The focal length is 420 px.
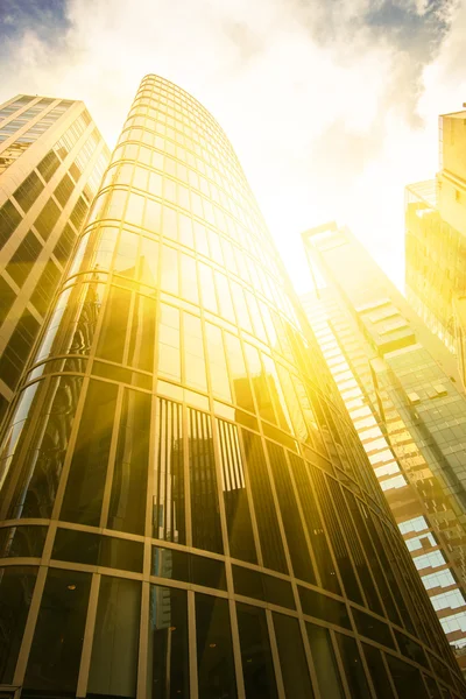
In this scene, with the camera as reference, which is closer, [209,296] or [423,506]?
[209,296]

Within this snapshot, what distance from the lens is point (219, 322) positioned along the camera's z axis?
1864 cm

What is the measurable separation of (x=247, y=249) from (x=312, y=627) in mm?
21295

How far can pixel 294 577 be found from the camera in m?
11.4

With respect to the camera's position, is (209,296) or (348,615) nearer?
(348,615)

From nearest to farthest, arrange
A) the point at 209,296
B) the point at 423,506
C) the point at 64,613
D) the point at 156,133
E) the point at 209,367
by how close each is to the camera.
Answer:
the point at 64,613, the point at 209,367, the point at 209,296, the point at 156,133, the point at 423,506

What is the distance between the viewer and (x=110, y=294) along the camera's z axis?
15688 millimetres

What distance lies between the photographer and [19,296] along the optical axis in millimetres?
27312

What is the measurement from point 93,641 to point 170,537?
2.71m

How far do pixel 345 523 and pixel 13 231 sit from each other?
92.1 feet

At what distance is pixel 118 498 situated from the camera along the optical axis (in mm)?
9867

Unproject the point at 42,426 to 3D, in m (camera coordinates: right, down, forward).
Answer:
(-4.87, 1.98, 10.82)

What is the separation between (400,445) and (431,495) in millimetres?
10649

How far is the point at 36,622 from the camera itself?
732cm

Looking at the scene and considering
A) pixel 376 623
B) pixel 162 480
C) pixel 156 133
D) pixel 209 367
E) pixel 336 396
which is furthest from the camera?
pixel 156 133

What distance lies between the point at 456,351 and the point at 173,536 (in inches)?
2360

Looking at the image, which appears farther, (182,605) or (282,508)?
(282,508)

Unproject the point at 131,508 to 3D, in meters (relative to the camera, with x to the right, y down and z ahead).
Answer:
(-2.38, 3.71, 9.88)

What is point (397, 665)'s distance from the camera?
489 inches

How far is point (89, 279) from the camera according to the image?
16.4m

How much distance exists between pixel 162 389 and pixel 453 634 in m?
59.8

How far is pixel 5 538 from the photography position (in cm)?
850

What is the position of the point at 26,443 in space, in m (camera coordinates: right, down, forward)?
(-5.15, 2.33, 10.52)
